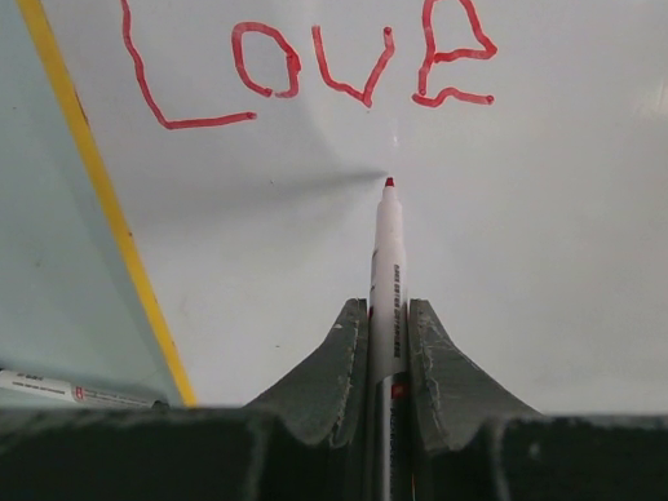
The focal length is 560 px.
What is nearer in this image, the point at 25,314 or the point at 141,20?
the point at 141,20

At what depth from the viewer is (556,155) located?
0.178 m

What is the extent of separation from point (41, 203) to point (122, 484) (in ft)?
1.245

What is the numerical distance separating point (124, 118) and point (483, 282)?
144 mm

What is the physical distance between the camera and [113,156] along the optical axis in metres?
0.208

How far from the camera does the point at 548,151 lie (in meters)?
0.177

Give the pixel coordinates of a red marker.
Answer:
(386,267)

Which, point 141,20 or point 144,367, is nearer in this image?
point 141,20

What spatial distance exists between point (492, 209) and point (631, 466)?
17.0cm

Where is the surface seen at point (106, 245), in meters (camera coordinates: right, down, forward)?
(-0.140, -0.003, 0.364)

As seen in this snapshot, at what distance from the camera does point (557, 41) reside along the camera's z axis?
156 mm

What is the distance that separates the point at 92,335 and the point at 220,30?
250mm

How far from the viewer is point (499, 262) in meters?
0.209

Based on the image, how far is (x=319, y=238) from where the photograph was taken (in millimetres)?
217

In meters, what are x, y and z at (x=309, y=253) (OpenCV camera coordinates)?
(-0.009, 0.001, 0.223)

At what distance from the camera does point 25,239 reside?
36.8 centimetres

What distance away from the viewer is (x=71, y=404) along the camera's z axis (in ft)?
1.137

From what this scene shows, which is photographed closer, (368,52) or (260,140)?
(368,52)
